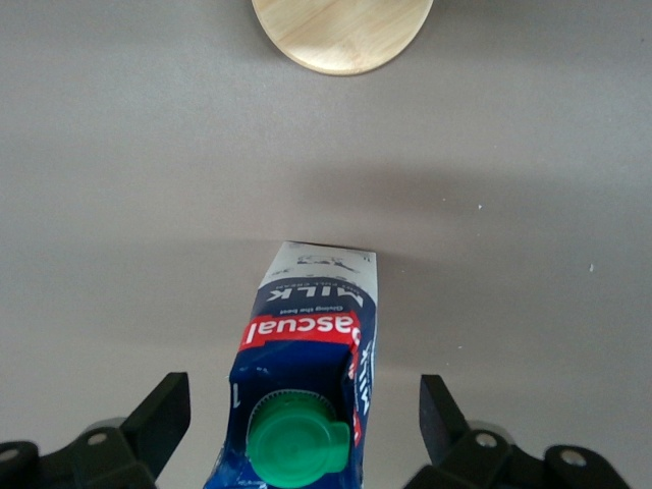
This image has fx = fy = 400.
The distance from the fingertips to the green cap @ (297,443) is 3.4 centimeters.
